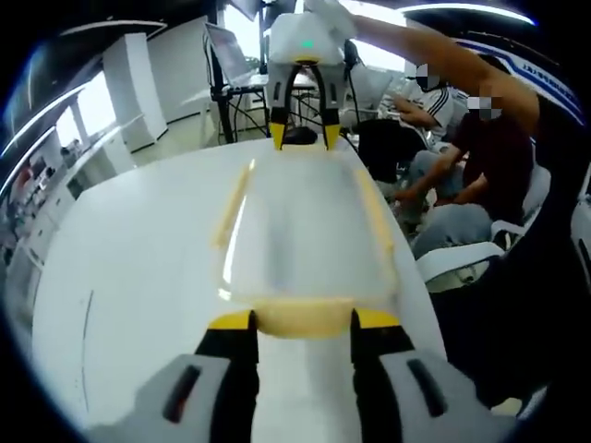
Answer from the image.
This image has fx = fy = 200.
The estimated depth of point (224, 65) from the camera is 38.6 cm.
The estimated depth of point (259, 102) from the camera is 292.9 cm.
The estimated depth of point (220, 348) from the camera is 6.5 cm.
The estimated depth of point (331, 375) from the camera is 14.7 cm.
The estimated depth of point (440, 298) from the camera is 30.6 cm.
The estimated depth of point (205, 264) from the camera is 24.0 cm.
